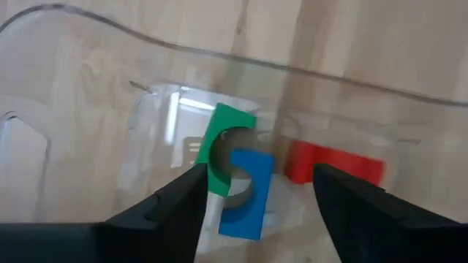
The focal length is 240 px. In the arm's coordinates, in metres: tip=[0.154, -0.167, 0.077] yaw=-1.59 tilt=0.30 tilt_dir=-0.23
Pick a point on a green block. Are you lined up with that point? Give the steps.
Green block: at (229, 117)
Going straight down, the gripper lands at: (246, 157)
Gap right in the picture ≈ -0.011 m
Gap up in the picture ≈ 0.027 m
Picture right, in the arm's axes = (cos(yaw), sin(yaw)) = (cos(-1.59), sin(-1.59)) = (-0.019, -1.000)
Picture up, in the arm's axes = (-sin(yaw), cos(yaw)) = (1.000, -0.019)
Move = gap right × picture right + gap up × picture up = -0.011 × (-0.019, -1.000) + 0.027 × (1.000, -0.019) = (0.027, 0.010) m
Goal = tip + move = (0.154, -0.167) + (0.027, 0.010) = (0.181, -0.157) m
Length of the move = √(0.027² + 0.010²) = 0.029 m
Lined up (within 0.02 m)? 0.029 ≥ 0.02, so no
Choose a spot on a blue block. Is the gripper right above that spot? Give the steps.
Blue block: at (241, 223)
Going straight down, the gripper lands at: (246, 157)
Gap right in the picture ≈ -0.003 m
Gap up in the picture ≈ -0.048 m
Picture right, in the arm's axes = (cos(yaw), sin(yaw)) = (cos(-1.59), sin(-1.59)) = (-0.019, -1.000)
Picture up, in the arm's axes = (-sin(yaw), cos(yaw)) = (1.000, -0.019)
Move = gap right × picture right + gap up × picture up = -0.003 × (-0.019, -1.000) + (-0.048) × (1.000, -0.019) = (-0.048, 0.004) m
Goal = tip + move = (0.154, -0.167) + (-0.048, 0.004) = (0.106, -0.163) m
Length of the move = √((-0.048)² + 0.004²) = 0.048 m
Lined up (within 0.02 m)? 0.048 ≥ 0.02, so no
